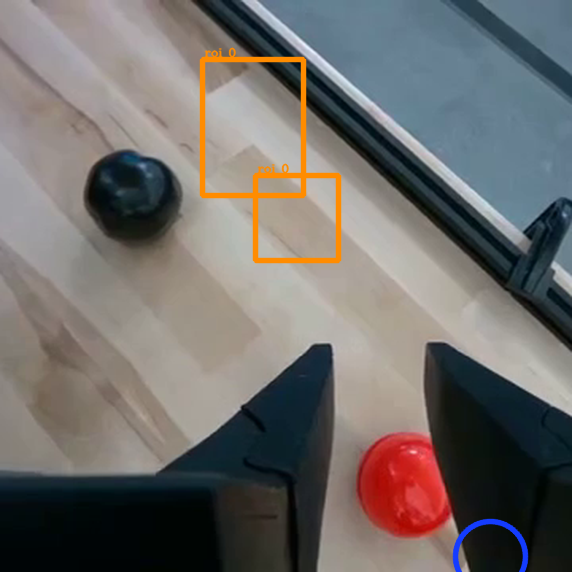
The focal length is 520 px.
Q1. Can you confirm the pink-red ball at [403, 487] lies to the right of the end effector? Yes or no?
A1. yes

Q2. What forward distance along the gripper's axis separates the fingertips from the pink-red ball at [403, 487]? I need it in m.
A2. About 0.120 metres along the axis.

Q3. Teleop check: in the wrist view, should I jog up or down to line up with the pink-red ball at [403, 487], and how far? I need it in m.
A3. Nudge it 0.139 metres down.

